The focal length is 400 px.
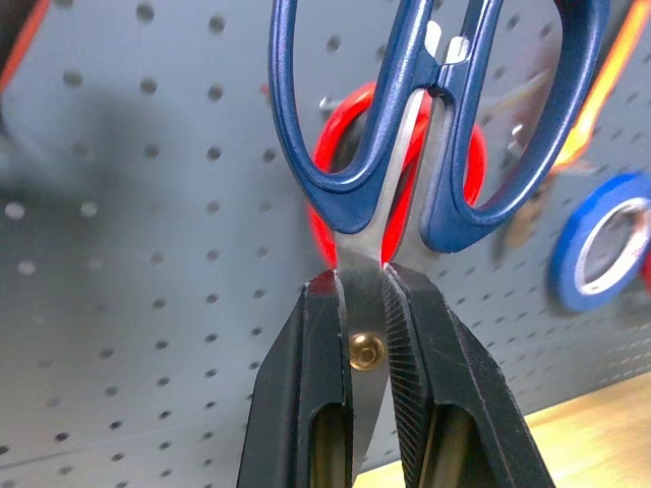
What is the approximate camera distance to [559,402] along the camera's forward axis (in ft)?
1.37

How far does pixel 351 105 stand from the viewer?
0.16 m

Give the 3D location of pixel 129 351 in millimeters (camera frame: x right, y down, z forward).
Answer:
(-100, 54, 205)

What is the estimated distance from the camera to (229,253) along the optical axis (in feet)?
0.66

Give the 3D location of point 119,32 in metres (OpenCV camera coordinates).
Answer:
(-0.075, -0.078, 0.144)

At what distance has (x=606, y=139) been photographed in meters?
0.27

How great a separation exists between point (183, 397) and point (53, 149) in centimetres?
14.9

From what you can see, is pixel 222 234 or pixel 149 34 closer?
pixel 149 34

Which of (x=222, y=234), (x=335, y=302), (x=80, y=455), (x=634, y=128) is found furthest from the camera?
(x=634, y=128)

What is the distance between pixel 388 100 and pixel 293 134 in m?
0.02

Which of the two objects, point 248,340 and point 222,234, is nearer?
point 222,234

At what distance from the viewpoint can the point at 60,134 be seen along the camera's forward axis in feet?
0.50

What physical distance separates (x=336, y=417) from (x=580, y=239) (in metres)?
0.28

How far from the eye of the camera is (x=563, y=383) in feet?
1.31

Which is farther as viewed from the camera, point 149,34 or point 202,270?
point 202,270

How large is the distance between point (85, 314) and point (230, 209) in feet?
0.27

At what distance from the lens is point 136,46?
0.486 ft

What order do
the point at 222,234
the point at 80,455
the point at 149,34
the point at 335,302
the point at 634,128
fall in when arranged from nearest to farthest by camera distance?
1. the point at 335,302
2. the point at 149,34
3. the point at 222,234
4. the point at 80,455
5. the point at 634,128

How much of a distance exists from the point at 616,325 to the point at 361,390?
1.310ft

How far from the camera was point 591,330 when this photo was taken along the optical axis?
0.37 metres

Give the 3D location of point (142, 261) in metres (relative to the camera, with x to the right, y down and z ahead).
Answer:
(-0.084, 0.007, 0.185)

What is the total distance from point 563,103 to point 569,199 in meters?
0.21

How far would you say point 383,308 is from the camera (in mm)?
102
